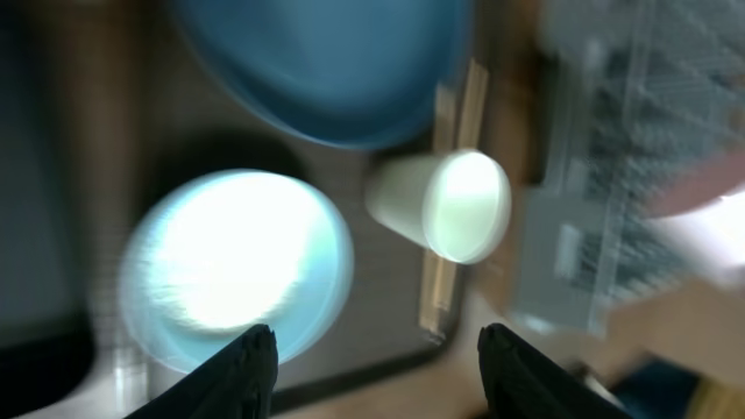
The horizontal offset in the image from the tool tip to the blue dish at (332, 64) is thirty-one millimetres left.
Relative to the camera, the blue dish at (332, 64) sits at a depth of two hundred seventy-six millimetres.
